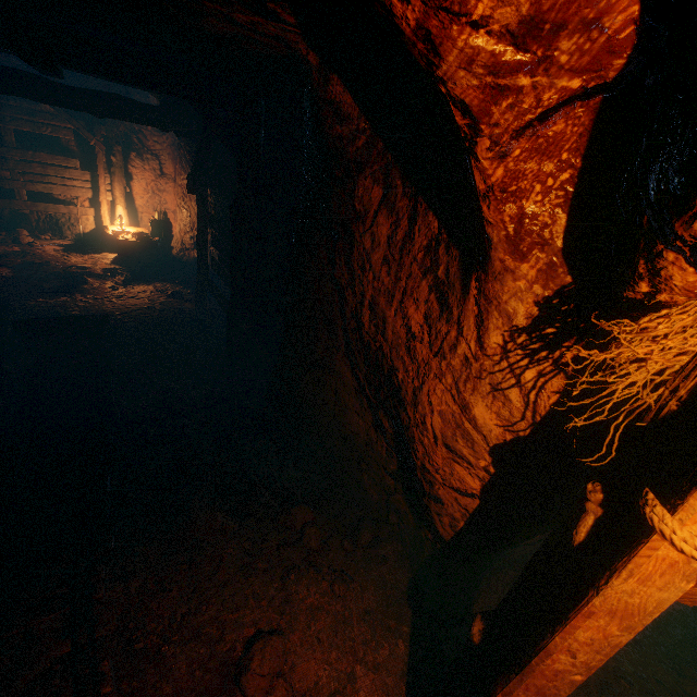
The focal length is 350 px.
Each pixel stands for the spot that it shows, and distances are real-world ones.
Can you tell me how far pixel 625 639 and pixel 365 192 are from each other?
332 centimetres

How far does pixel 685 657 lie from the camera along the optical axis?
12.2ft

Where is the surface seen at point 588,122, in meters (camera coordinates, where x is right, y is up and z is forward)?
(0.94, 0.88, 1.36)

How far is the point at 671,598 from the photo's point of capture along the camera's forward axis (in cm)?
128

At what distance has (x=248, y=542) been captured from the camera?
375 cm

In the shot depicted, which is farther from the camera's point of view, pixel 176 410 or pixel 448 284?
pixel 176 410

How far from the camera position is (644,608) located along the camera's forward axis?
1326 millimetres

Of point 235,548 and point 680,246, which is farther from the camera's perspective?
point 235,548

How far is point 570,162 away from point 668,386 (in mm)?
996

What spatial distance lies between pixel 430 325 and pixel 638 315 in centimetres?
145

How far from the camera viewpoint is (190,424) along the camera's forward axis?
203 inches

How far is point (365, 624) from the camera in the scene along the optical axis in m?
3.40

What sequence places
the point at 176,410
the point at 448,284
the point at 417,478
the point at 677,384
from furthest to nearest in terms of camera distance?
the point at 176,410 > the point at 417,478 > the point at 448,284 > the point at 677,384

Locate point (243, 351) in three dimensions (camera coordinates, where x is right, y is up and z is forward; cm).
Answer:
(-183, -5, 607)

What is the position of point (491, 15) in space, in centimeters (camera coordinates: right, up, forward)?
(42, 97, 101)

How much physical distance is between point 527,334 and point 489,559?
2.55 metres

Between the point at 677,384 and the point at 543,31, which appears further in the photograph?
the point at 677,384

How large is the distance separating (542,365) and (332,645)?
121 inches

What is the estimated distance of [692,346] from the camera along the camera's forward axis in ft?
4.07

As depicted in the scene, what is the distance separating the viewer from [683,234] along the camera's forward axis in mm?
1081

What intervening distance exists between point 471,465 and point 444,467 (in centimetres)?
24

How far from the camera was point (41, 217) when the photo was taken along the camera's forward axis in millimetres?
10516

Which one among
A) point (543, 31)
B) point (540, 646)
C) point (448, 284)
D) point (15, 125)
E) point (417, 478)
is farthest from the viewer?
point (15, 125)
